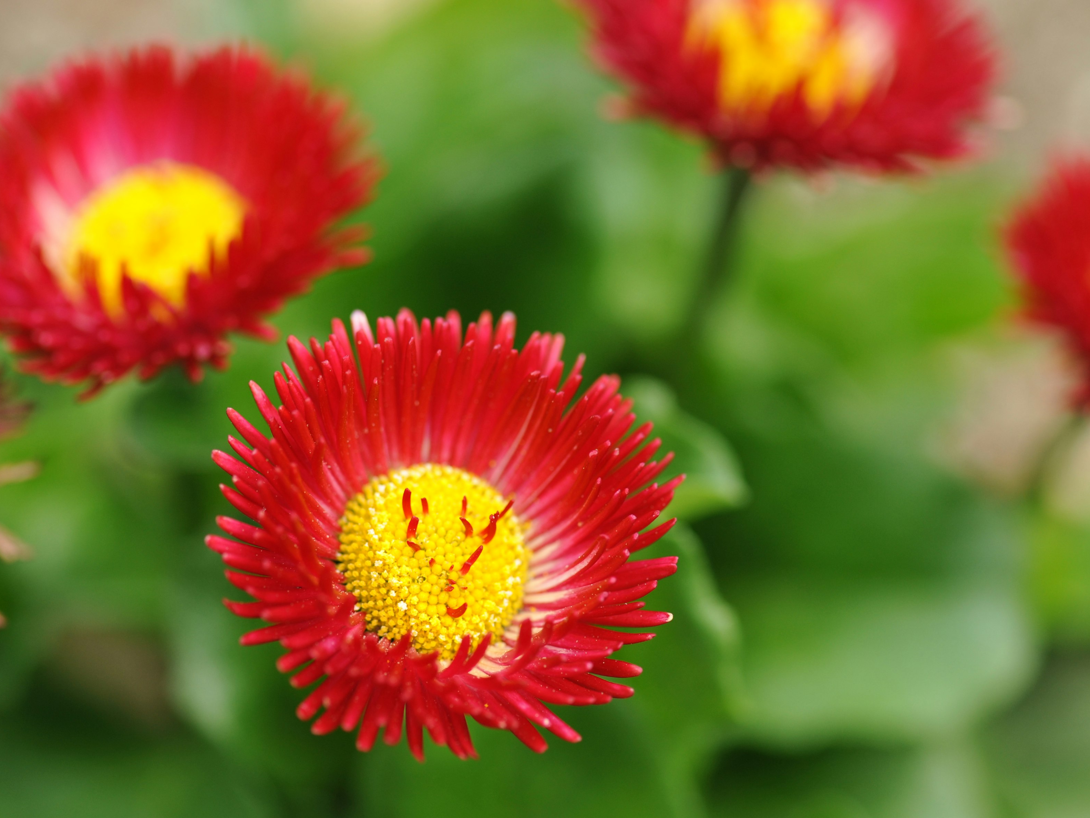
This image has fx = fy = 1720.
<question>Report the depth value at the red daisy flower seen at (445, 530). Answer in centimeters.</question>
<answer>12.3 centimeters.</answer>
<question>What's the distance from my viewpoint to the point at (269, 103) in centimeters?</question>
<answer>15.4 centimeters.</answer>
<question>camera to the point at (421, 389) distance pls
Answer in centimeters.</question>
<answer>12.5 centimeters.</answer>
<question>If I'm looking through this camera, how far away is the point at (870, 678) in centimeters?</question>
<answer>17.6 centimeters.</answer>
<question>Not the pixel distance, the real one: how far is the point at (421, 389) from the point at (870, 678) in centimeters?</question>
<answer>7.2 centimeters.</answer>
<question>What depth does the camera see the point at (201, 153) at in centimeters?</question>
<answer>16.1 centimeters.</answer>
